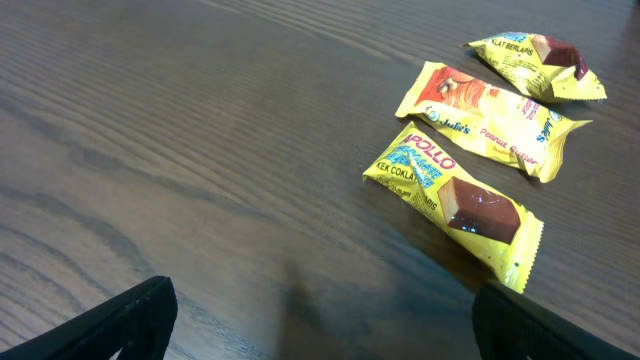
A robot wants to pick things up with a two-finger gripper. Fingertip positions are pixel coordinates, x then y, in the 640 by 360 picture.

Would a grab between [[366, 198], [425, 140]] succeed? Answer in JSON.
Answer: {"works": true}

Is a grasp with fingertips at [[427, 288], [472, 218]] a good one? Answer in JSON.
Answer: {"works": false, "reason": "finger_hits_object"}

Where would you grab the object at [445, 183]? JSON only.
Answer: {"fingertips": [[408, 250], [480, 173]]}

